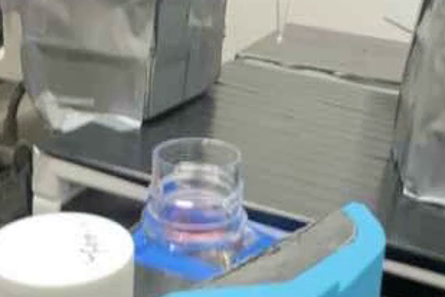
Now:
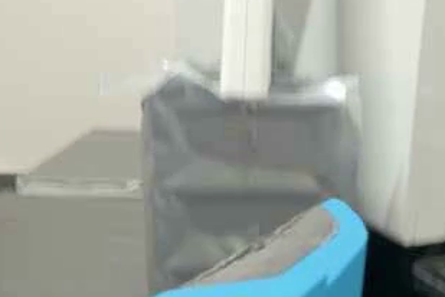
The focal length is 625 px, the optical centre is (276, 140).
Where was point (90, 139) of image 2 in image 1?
[288, 31]
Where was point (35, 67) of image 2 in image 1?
out of view
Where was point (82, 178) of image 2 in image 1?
[294, 61]
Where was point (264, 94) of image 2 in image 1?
out of view
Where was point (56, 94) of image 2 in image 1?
out of view
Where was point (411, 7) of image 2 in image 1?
out of view
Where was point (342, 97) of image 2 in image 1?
out of view
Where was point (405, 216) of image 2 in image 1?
out of view
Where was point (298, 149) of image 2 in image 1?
out of view
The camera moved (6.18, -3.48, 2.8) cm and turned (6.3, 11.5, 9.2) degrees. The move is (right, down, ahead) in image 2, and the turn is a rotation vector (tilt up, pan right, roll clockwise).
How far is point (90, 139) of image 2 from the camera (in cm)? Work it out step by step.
In image 1: (288, 31)
Lens distortion: small
Corrected for the turn = (288, 31) rotated by (-6.3, -11.5, -9.2) degrees = (150, 109)
Disparity in x = 150 - 90 = 60 px
Pixels from centre = 150 - 276 = -126 px
Depth = (focal length · move right - pixels from centre · move ahead) / disparity = (625 · 6.18 - (-126) · 2.8) / 60 = (3862.5 - (-352.8)) / 60 = 4215.3 / 60 = 70.3 cm
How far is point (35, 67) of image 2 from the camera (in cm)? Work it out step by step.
In image 1: out of view, so can't triangulate
Estimated depth ≈ 109.3 cm
